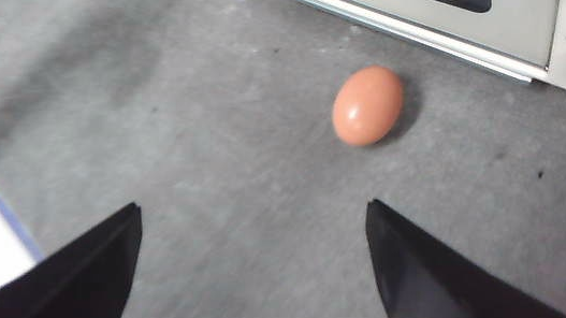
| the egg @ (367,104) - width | 4.2 centimetres |
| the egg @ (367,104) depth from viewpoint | 32.0 centimetres |
